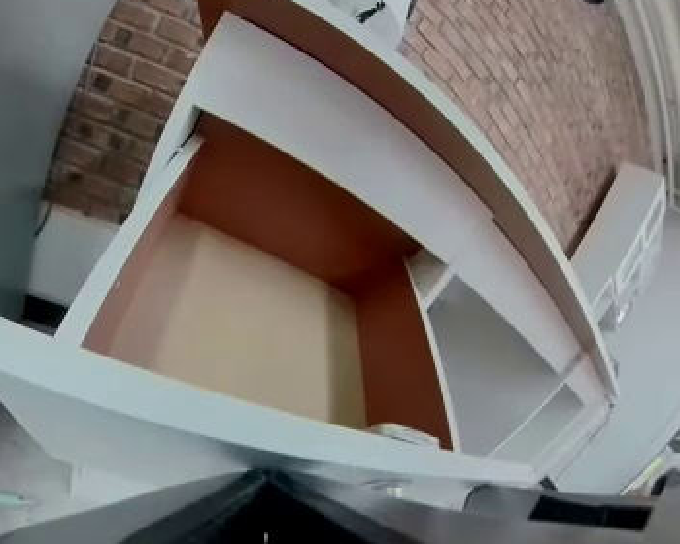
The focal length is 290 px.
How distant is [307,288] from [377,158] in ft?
0.613

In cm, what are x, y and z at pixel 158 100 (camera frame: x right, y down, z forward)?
(-39.8, -43.1, 57.6)

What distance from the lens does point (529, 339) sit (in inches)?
19.38

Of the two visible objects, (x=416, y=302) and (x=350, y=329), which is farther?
(x=350, y=329)

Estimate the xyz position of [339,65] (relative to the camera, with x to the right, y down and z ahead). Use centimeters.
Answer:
(0.6, -16.2, 21.7)

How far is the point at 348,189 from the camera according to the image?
0.893 ft

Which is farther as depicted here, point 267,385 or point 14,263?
point 14,263

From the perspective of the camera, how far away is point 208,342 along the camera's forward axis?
0.781 feet

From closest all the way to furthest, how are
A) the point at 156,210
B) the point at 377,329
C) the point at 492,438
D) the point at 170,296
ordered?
the point at 156,210, the point at 170,296, the point at 377,329, the point at 492,438

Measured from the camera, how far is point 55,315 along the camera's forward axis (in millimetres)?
572

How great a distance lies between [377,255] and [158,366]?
0.298 metres

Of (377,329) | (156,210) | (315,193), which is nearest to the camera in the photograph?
(156,210)

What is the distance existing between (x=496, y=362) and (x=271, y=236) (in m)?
0.676

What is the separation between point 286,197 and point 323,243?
80 millimetres

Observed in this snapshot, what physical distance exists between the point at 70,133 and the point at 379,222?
734 mm

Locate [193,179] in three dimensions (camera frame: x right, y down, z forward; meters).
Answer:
(-0.155, -0.108, 0.295)

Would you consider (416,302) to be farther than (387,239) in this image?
No

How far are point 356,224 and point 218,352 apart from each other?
221 mm

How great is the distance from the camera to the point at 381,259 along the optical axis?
405 mm

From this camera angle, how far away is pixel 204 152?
27.8 cm

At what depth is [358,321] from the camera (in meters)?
0.411

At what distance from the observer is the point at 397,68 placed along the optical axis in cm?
18.9

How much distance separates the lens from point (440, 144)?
10.48 inches
